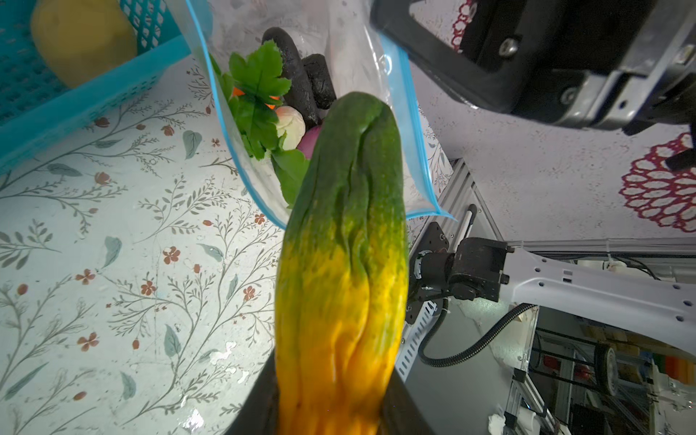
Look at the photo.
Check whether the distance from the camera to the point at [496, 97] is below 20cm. yes
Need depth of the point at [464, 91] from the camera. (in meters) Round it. 0.12m.
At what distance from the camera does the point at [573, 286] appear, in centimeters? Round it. 30cm.
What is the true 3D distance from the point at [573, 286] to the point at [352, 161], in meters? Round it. It comes to 0.38m.
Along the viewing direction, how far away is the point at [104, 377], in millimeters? I'd estimate 225mm.
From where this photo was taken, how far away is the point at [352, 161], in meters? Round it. I'd estimate 0.08m.
